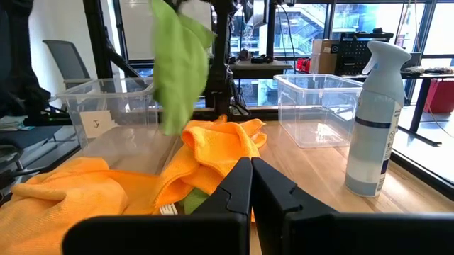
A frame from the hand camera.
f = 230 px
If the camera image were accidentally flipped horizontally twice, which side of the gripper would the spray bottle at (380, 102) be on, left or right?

right

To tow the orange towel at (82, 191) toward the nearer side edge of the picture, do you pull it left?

yes

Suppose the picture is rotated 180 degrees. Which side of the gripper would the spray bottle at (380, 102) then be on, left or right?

left

